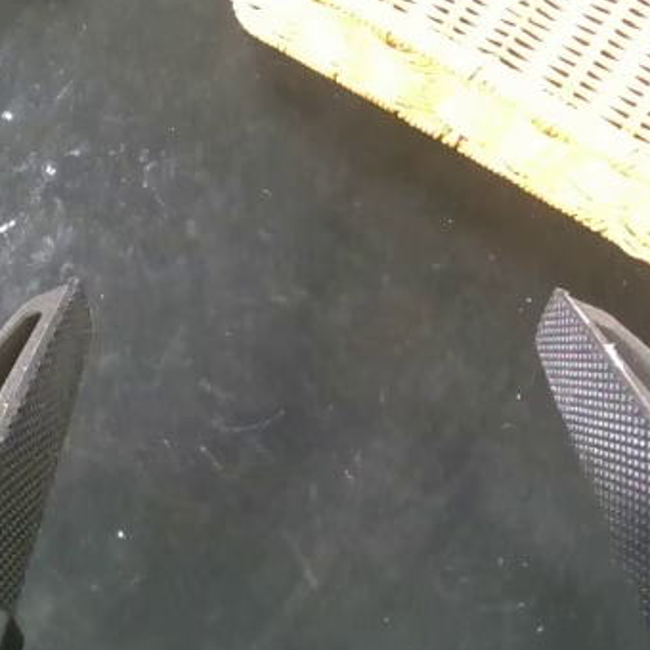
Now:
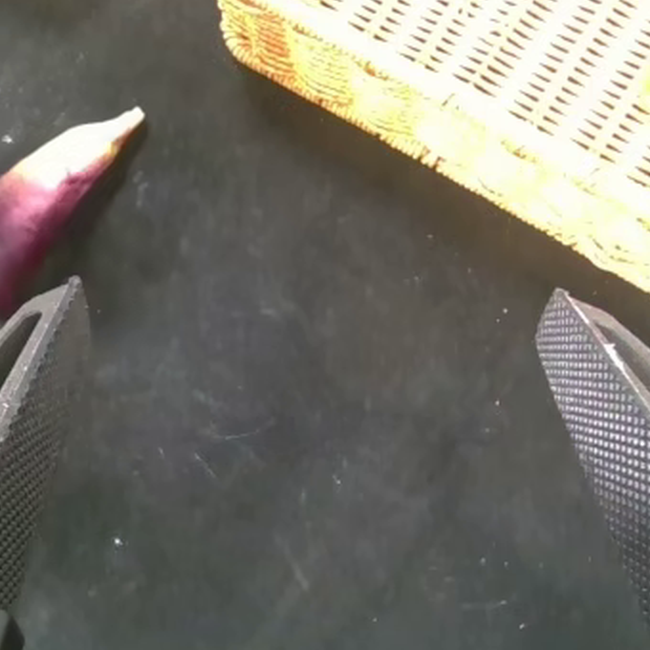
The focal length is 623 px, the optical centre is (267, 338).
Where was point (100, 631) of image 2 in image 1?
[103, 626]
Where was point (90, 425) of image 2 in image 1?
[93, 414]
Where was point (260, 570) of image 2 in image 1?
[268, 567]
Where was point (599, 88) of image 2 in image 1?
[634, 63]
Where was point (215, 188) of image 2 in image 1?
[223, 168]
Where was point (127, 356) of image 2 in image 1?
[131, 343]
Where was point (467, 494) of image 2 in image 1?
[485, 491]
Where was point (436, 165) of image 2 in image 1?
[458, 144]
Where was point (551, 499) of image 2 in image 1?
[573, 498]
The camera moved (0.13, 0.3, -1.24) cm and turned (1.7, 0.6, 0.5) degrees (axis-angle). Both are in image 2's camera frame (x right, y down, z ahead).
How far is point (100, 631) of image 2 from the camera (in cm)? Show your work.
Same point in image 1: (103, 626)
Lens distortion: small
Corrected for the turn = (103, 626) rotated by (-1.7, -0.6, -0.5) degrees = (96, 651)
Disparity in y = 651 - 631 = 20 px
Pixels from centre = 651 - 338 = 313 px
Depth = (focal length × move down - pixels from centre × move ahead) / disparity = (623 × 0.3 - 313 × (-1.24)) / 20 = (186.9 - (-388.12)) / 20 = 575.02 / 20 = 28.8 cm
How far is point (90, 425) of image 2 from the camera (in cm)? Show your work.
Same point in image 1: (93, 414)
Lens distortion: small
Corrected for the turn = (93, 414) rotated by (-1.7, -0.6, -0.5) degrees = (86, 435)
Disparity in y = 435 - 425 = 10 px
Pixels from centre = 435 - 338 = 97 px
Depth = (focal length × move down - pixels from centre × move ahead) / disparity = (623 × 0.3 - 97 × (-1.24)) / 10 = (186.9 - (-120.28)) / 10 = 307.18 / 10 = 30.7 cm
